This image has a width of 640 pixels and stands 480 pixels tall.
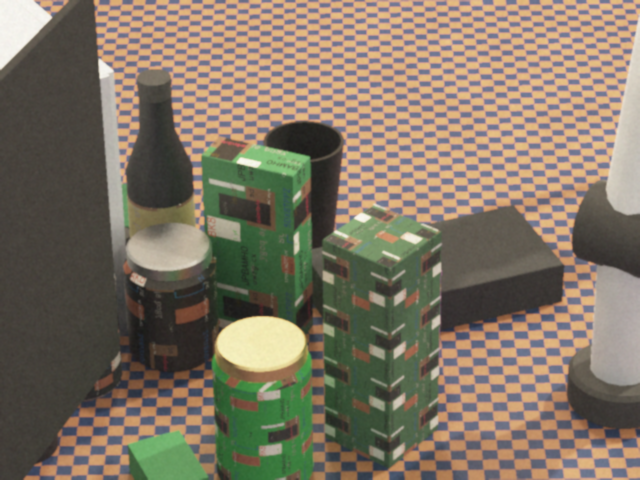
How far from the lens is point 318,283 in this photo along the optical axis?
6.911ft

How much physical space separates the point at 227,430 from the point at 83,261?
7.08 inches

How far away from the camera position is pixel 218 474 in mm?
1919

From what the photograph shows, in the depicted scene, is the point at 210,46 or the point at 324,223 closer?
the point at 324,223

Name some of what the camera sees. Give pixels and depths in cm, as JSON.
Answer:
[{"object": "box", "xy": [259, 231], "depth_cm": 203.0}]

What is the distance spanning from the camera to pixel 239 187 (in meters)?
2.014

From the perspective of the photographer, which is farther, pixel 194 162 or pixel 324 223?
pixel 194 162

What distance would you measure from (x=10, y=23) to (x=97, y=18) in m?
0.578

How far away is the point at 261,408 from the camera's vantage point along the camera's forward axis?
1.846m

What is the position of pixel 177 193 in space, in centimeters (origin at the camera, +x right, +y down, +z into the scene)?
(-12.6, -4.1, 206.0)

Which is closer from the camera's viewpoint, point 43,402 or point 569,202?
point 43,402

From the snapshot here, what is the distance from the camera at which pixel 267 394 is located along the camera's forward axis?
1.839 meters

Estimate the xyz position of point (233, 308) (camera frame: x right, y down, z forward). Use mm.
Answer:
(-77, 61, 2089)

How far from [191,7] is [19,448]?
94.8cm

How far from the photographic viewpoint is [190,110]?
2.436m

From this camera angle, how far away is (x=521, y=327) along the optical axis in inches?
82.75

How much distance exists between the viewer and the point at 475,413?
6.550ft

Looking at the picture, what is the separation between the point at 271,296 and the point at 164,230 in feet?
0.369
